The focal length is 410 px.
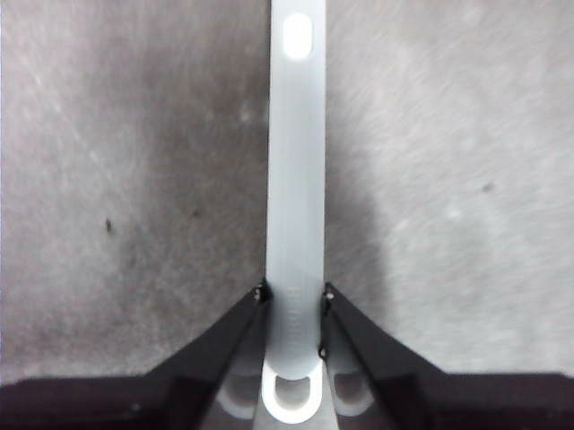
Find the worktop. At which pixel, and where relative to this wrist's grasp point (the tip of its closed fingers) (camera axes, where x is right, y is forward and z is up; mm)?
[135, 179], offset (-55, 18, 42)

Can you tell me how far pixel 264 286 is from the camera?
129 mm

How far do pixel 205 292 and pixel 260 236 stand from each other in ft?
0.089

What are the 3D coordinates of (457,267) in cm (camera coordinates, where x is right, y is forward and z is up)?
(6.3, 15.8, -2.0)

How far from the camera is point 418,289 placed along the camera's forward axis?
0.504 ft

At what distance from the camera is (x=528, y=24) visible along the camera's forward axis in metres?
0.186

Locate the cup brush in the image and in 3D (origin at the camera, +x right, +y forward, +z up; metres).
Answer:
(296, 179), at (0.001, 0.123, 0.011)

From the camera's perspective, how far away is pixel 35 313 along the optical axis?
129 millimetres

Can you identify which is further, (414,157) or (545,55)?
(545,55)

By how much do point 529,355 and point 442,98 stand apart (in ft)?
0.352

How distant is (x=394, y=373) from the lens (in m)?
0.078

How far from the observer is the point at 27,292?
12.9cm

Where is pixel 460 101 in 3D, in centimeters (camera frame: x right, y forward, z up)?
(7.0, 17.1, 4.8)

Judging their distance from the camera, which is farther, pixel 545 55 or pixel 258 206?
pixel 545 55

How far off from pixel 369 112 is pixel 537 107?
7.8 centimetres

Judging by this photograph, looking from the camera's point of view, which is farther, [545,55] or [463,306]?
[545,55]

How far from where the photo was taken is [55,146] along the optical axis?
0.138 metres

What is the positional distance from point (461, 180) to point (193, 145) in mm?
106

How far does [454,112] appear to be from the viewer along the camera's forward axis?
0.170m
